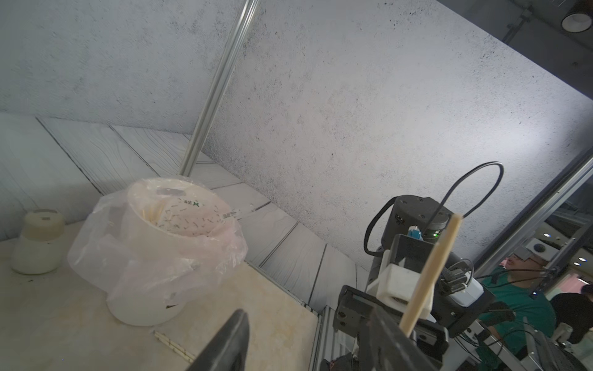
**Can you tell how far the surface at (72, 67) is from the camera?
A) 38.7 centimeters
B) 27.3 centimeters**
A

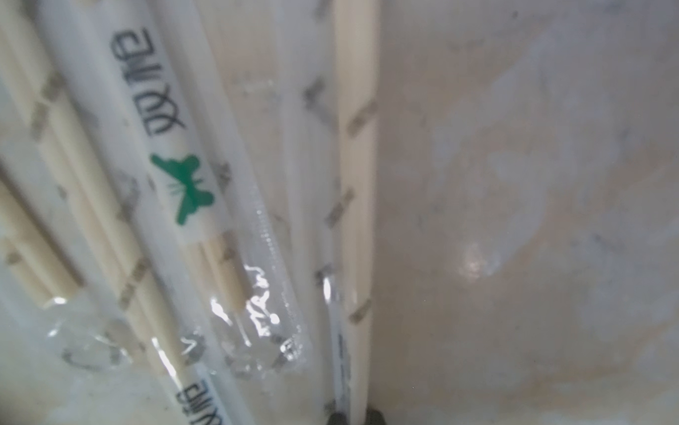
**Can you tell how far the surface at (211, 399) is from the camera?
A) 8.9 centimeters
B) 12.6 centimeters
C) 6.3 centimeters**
A

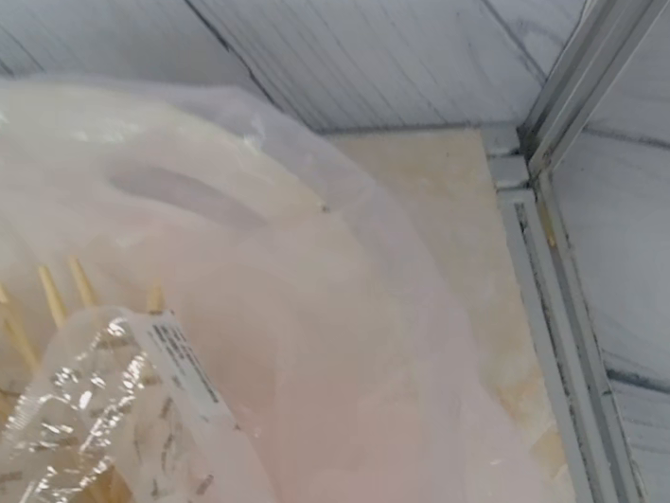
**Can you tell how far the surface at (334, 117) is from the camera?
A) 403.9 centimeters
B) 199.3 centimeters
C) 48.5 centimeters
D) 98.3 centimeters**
C

